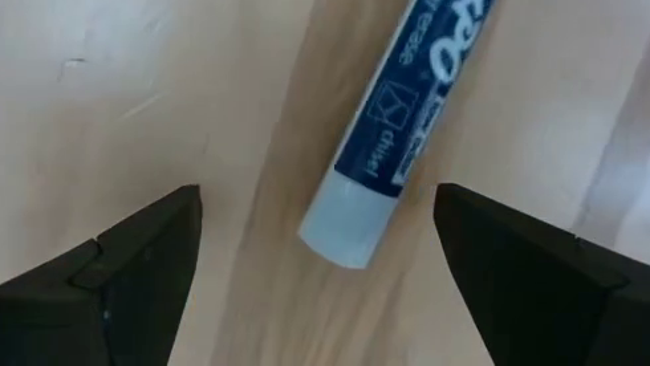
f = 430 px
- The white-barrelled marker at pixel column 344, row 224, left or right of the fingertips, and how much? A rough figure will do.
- 5 mm to the right
